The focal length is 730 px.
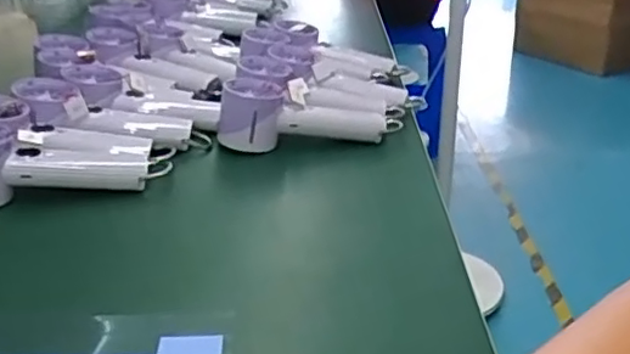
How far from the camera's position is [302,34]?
0.986m

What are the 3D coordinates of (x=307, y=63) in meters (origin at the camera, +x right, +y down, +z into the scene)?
(-0.009, -0.132, 0.854)

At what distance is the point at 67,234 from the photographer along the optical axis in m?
0.614

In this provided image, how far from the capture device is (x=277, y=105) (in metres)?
0.739

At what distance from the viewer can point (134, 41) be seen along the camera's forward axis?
0.917m

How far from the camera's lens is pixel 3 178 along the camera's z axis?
2.021ft

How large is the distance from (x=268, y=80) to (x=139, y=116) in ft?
0.454

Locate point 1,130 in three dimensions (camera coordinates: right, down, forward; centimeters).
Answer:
(-26.8, -3.9, 63.4)

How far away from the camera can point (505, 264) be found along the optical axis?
1.838 m

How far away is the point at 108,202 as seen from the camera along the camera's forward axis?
0.647m

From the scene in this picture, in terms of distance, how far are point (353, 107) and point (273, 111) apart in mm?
111

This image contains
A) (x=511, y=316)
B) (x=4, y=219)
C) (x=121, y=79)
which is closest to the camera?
(x=4, y=219)

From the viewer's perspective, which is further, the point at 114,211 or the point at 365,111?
the point at 365,111

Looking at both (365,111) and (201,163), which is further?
(365,111)

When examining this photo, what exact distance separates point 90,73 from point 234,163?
196 mm

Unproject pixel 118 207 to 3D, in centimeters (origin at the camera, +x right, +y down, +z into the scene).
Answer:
(-17.3, 2.7, 64.5)

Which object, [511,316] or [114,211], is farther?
[511,316]

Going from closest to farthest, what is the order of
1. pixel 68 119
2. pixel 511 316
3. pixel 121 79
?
pixel 68 119 → pixel 121 79 → pixel 511 316

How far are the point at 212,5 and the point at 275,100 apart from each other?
0.563m

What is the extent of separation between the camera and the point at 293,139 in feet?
2.470

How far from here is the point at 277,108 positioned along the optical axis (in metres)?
0.740

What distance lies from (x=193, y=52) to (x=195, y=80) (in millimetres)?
83

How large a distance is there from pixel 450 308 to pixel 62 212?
13.36 inches
